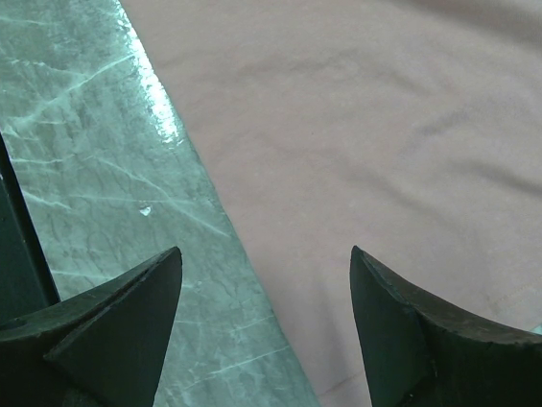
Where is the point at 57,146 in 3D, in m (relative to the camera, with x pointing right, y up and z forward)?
(-0.134, 0.036, 0.238)

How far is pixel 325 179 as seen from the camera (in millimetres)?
234

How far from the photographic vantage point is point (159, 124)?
0.235m

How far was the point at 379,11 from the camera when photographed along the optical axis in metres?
0.225

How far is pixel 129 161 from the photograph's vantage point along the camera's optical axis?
0.779ft

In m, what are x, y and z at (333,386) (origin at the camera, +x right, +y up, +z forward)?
(0.041, -0.120, 0.244)

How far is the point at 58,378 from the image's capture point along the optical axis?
0.067 metres

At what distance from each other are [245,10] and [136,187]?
0.127m

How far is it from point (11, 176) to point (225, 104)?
0.474 feet

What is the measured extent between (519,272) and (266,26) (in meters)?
0.220

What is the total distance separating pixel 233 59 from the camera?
23.0 cm

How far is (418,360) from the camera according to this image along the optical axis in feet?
0.241

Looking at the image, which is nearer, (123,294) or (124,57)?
(123,294)

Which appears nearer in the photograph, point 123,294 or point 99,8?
point 123,294

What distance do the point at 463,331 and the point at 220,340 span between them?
7.85 inches

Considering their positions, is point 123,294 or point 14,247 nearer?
point 123,294

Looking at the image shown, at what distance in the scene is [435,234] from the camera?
0.769 ft

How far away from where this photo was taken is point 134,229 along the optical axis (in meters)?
0.240

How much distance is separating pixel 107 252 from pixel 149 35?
0.137 meters

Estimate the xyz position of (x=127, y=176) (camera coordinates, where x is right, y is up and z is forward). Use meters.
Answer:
(-0.090, 0.017, 0.238)

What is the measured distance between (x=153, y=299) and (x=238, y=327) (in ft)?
0.451
